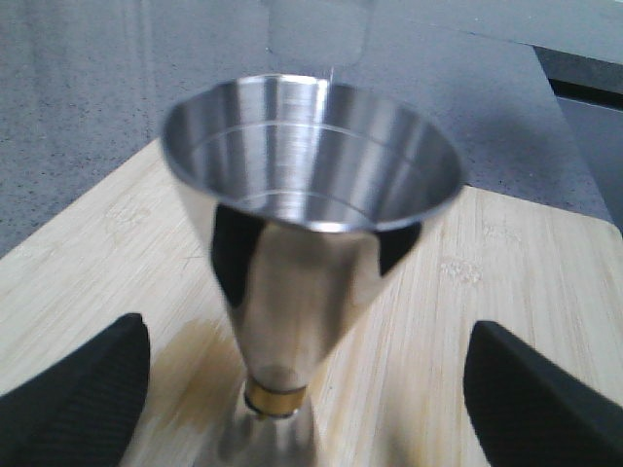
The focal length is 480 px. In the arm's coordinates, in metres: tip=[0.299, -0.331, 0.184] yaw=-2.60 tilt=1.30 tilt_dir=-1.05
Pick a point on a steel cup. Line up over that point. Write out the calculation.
Steel cup: pixel (303, 224)
Where the gripper would land: (303, 394)
Gap right in the picture ≈ -0.006 m
Gap up in the picture ≈ -0.028 m (measured parallel to the ground, though from here the point appears above the landing spot)
Picture right, in the arm's axes = (cos(yaw), sin(yaw)) = (cos(-2.60), sin(-2.60)) = (-0.857, -0.516)
Picture up, in the arm's axes = (-sin(yaw), cos(yaw)) = (0.516, -0.857)
Move = gap right × picture right + gap up × picture up = -0.006 × (-0.857, -0.516) + (-0.028) × (0.516, -0.857) = (-0.009, 0.027) m
New position = tip + move = (0.299, -0.331) + (-0.009, 0.027) = (0.290, -0.304) m
Distance to move = √((-0.009)² + 0.027²) = 0.028 m
Lined up to begin with (within 0.02 m)? 0.028 ≥ 0.02, so no
